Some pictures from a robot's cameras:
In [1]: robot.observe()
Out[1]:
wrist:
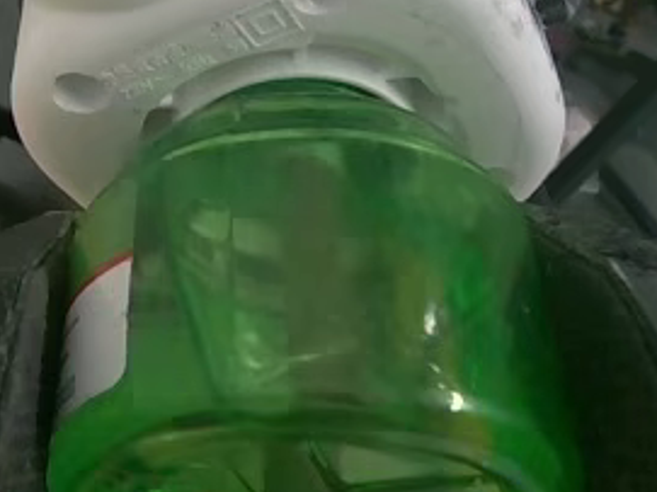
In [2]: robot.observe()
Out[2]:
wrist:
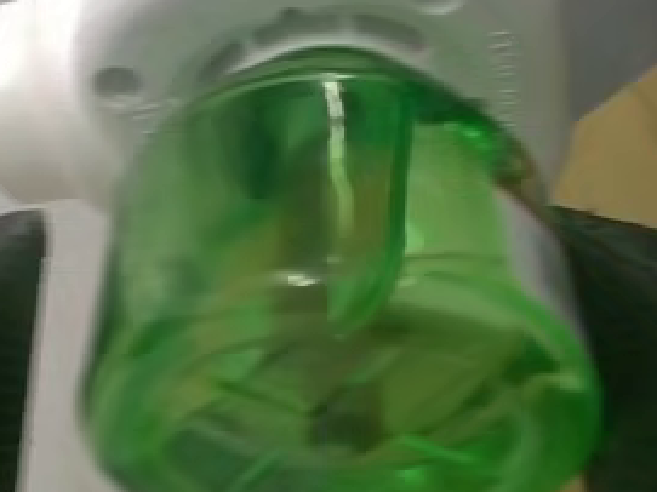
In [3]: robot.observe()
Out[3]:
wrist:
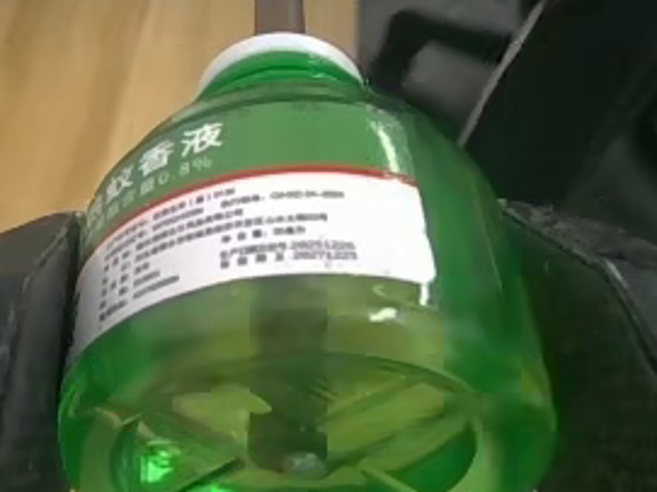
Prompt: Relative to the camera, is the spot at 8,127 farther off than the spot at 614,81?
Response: No

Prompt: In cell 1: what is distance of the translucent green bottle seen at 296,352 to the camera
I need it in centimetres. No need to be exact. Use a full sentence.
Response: From where the picture was taken, the translucent green bottle seen at 296,352 is about 7cm away.

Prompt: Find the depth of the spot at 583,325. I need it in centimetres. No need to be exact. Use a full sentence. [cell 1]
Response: The picture puts the spot at 583,325 at a depth of 8cm.

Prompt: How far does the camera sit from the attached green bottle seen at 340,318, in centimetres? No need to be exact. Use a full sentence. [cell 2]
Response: Measured from the camera, the attached green bottle seen at 340,318 is 7cm away.

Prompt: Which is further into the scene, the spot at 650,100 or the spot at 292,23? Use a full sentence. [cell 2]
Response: Checking the spot at 650,100 against the spot at 292,23, the farther from the camera turns out to be the spot at 650,100.

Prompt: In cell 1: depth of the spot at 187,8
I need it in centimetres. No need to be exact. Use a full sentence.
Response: The camera sees the spot at 187,8 at a depth of 8cm.

